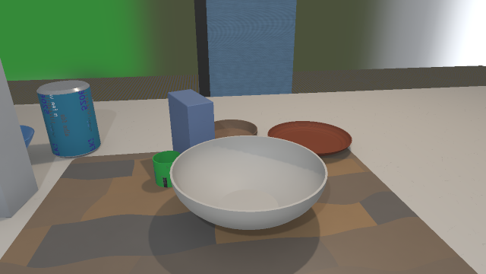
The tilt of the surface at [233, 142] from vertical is 12 deg.
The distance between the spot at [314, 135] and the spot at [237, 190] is 22.5cm.
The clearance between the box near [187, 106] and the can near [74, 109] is 13.0cm.
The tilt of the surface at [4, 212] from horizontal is 90 deg.
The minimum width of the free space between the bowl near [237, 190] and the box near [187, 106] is 2.2cm.
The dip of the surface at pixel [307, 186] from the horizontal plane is 45 deg.
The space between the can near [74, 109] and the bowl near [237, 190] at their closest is 20.8cm.
